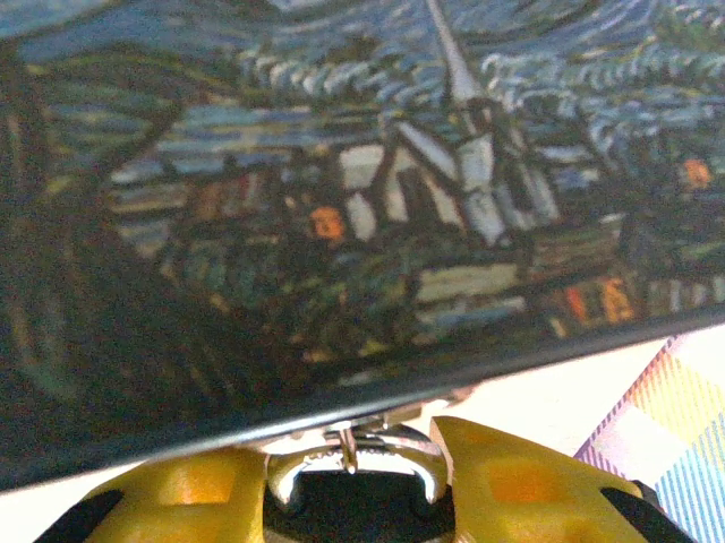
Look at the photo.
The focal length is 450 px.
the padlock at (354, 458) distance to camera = 6.7 cm
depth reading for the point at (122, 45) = 7.8 cm
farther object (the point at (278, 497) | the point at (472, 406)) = The point at (472, 406)
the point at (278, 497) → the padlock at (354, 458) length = 1.2 cm
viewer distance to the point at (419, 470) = 6.9 cm
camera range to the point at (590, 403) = 53.9 cm
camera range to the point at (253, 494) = 6.3 cm
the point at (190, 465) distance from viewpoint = 6.5 cm
